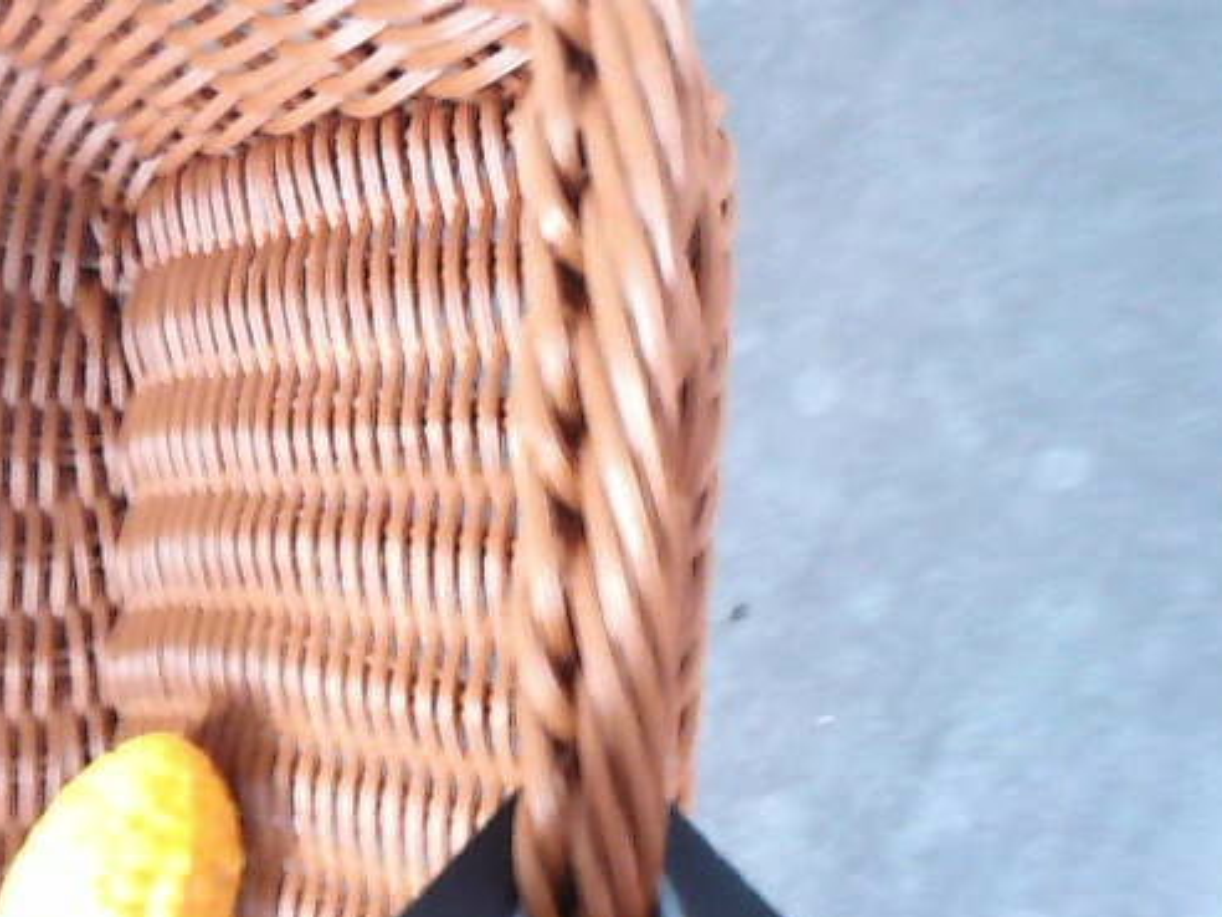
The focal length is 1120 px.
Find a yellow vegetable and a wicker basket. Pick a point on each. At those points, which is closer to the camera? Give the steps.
Yellow vegetable: at (115, 905), depth ≈ 17.9 cm
Wicker basket: at (259, 349), depth ≈ 21.4 cm
Comparison: 17.9 < 21.4
Closer to the camera: yellow vegetable
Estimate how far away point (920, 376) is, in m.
0.280
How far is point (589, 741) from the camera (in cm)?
9.4
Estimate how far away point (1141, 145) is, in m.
0.266
